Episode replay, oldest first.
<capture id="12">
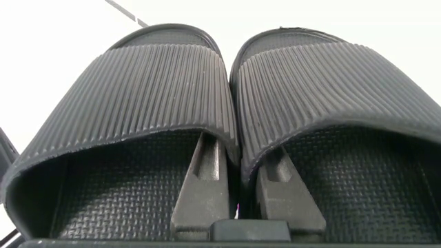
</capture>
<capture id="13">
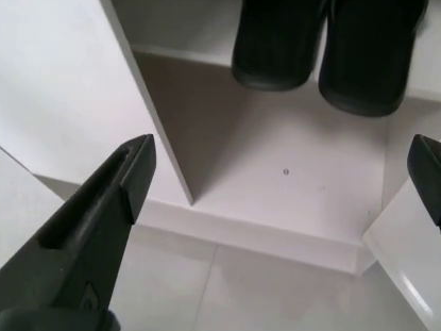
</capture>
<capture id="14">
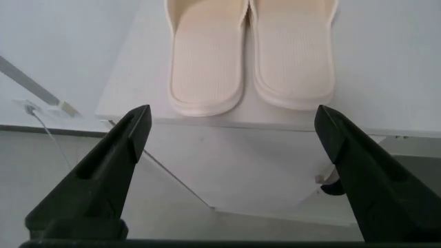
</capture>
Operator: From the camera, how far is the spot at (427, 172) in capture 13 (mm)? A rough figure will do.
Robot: The depth of the spot at (427, 172) in capture 13 is 108 millimetres.
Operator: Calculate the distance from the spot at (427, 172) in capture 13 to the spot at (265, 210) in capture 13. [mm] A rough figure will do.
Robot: The distance of the spot at (427, 172) in capture 13 from the spot at (265, 210) in capture 13 is about 409 millimetres.
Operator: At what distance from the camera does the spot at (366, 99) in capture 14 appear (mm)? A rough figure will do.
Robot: The camera sees the spot at (366, 99) in capture 14 at a depth of 233 millimetres.
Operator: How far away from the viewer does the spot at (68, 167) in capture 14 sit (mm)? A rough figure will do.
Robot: The spot at (68, 167) in capture 14 appears at a camera distance of 1117 millimetres.
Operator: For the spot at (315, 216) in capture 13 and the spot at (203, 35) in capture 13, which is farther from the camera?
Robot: Comparing the spot at (315, 216) in capture 13 with the spot at (203, 35) in capture 13, the object at greater depth is the spot at (315, 216) in capture 13.
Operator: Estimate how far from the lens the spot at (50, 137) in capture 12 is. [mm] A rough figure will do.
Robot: The z-distance from the camera to the spot at (50, 137) in capture 12 is 69 millimetres.
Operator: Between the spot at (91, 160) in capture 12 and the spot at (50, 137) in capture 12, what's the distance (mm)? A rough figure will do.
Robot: The straight-line distance between the spot at (91, 160) in capture 12 and the spot at (50, 137) in capture 12 is 33 millimetres.
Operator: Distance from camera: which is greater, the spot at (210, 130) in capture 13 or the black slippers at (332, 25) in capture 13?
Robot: Of the spot at (210, 130) in capture 13 and the black slippers at (332, 25) in capture 13, the one sitting further away is the spot at (210, 130) in capture 13.
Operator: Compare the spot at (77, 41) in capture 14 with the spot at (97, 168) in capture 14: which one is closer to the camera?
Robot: Checking the spot at (77, 41) in capture 14 against the spot at (97, 168) in capture 14, the one with less depth is the spot at (97, 168) in capture 14.
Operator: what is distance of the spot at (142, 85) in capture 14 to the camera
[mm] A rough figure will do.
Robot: The distance between the lens and the spot at (142, 85) in capture 14 is 259 millimetres.
